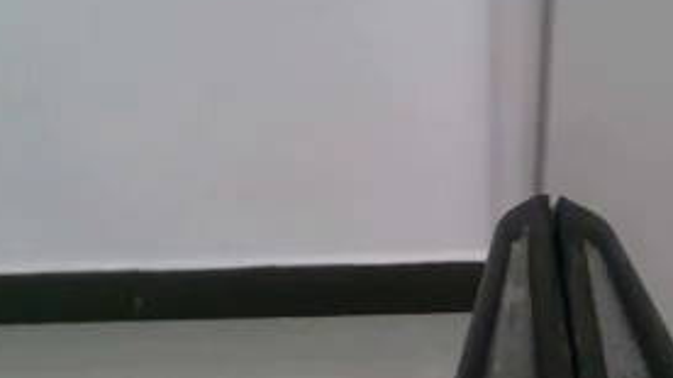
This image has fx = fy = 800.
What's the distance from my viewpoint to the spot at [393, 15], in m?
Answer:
0.628 meters.
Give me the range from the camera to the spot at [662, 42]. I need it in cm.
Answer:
36.6 centimeters.
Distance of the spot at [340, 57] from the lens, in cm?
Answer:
65.1 centimeters.
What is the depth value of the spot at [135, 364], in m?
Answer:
0.774 meters.
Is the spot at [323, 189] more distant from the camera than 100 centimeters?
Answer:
No.
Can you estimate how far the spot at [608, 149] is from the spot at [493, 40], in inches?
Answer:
9.6 inches.
